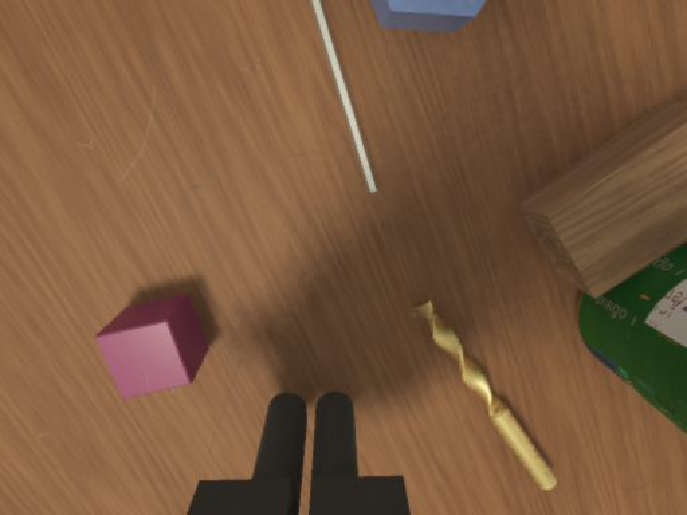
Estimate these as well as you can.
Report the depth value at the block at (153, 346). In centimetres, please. approx. 13.5cm
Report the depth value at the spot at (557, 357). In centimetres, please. approx. 16.9cm
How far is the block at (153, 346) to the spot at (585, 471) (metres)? approx. 0.182m
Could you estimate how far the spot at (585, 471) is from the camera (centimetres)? approx. 18.6cm
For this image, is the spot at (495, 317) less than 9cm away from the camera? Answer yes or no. no
